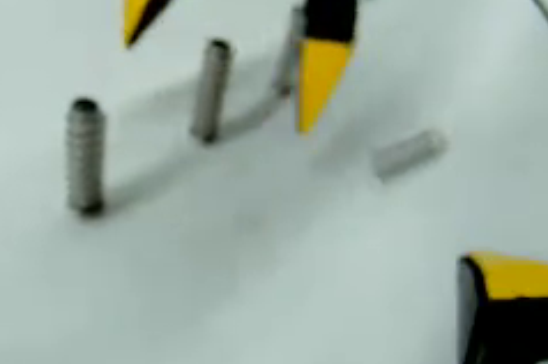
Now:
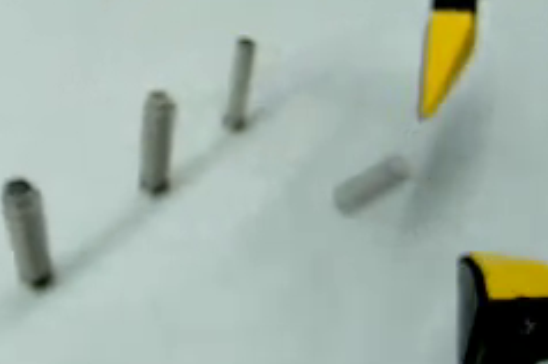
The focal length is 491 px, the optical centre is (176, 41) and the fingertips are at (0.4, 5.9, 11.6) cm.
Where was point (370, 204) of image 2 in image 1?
[406, 173]
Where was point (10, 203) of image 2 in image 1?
[74, 121]
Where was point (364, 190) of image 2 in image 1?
[402, 159]
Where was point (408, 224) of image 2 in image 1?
[440, 195]
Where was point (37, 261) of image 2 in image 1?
[92, 187]
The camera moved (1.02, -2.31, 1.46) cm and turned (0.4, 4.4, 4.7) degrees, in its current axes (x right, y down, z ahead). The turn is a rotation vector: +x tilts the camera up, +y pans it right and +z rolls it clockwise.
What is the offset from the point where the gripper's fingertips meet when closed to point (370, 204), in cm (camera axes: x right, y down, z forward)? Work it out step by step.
Same point in image 1: (406, 173)
Lens distortion: too large to triangulate
Depth ≈ 24.0 cm
Right of the camera ≈ 10.4 cm
Down from the camera ≈ 8.8 cm
Offset = (right, down, depth) - fingertips = (10.4, 8.8, 24.0) - (0.4, 5.9, 11.6) = (10.0, 2.9, 12.4) cm
Between the fingers? no
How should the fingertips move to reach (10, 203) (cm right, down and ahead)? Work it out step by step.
Same point in image 1: (74, 121)
Lens distortion: too large to triangulate
Depth ≈ 16.0 cm
Right of the camera ≈ -5.9 cm
Down from the camera ≈ 5.7 cm
Offset = (right, down, depth) - fingertips = (-5.9, 5.7, 16.0) - (0.4, 5.9, 11.6) = (-6.3, -0.2, 4.4) cm
Between the fingers? no
